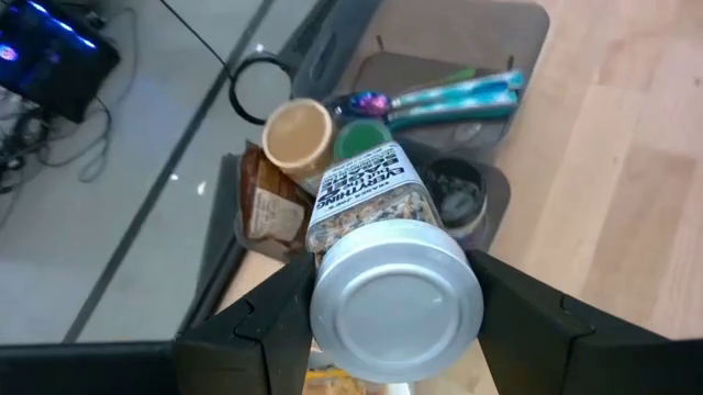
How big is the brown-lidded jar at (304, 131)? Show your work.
True size ~ 6.1 cm
Edges: (283, 172), (319, 103)
Apparent size = sqrt((319 - 283)**2 + (172 - 103)**2) = 78 px
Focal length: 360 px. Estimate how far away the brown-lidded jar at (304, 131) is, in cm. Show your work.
Depth = focal length * true size / apparent size = 360 * 6.1 / 78 = 28.2 cm
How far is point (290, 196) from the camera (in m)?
0.30
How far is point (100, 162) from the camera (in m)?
1.75
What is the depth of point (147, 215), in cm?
152.8
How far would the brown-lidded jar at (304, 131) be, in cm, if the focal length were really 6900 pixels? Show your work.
Depth = focal length * true size / apparent size = 6900 * 6.1 / 78 = 539.6 cm
